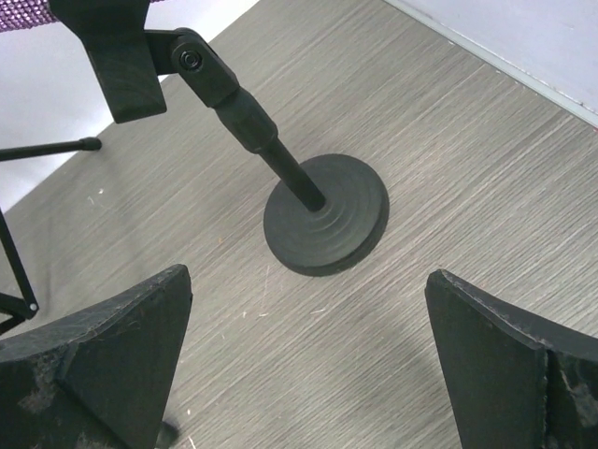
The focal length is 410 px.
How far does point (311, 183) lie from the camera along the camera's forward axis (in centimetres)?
30.4

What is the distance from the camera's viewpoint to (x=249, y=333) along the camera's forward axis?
0.33 metres

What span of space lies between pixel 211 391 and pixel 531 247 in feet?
0.84

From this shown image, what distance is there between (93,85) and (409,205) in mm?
458

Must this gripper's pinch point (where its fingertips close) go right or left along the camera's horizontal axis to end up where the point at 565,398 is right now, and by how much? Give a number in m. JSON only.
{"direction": "right", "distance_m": 0.042}

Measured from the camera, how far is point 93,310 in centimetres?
10.2

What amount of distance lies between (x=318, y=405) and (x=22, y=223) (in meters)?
0.48

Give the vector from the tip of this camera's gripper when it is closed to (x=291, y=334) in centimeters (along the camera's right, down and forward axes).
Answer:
(-0.8, 6.4, 16.0)

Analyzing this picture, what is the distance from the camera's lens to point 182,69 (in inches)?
7.79

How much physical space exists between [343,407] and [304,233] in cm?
13.1

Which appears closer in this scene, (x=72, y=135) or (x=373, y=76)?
(x=373, y=76)

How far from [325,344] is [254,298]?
76 millimetres

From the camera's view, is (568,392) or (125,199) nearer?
(568,392)

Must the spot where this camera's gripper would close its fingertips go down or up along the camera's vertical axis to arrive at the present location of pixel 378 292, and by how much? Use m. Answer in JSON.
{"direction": "down", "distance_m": 0.030}

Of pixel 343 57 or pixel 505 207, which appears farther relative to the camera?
pixel 343 57

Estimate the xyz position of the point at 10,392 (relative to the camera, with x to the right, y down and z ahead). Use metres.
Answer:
(-0.044, 0.026, 0.063)

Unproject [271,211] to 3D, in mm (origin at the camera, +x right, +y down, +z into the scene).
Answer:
(-23, -11, 350)

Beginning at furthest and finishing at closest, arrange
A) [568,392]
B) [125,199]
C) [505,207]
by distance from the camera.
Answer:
1. [125,199]
2. [505,207]
3. [568,392]

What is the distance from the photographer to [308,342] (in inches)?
11.82

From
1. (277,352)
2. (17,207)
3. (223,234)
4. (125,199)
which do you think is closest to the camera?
(277,352)

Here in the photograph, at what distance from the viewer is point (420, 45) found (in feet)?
1.26

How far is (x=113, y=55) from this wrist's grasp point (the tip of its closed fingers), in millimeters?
129

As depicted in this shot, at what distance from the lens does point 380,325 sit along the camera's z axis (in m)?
0.28

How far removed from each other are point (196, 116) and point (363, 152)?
228mm

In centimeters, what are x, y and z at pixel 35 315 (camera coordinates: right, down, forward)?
(-28.8, 10.0, 44.9)

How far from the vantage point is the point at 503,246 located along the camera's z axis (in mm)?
271

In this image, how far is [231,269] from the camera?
36.2 cm
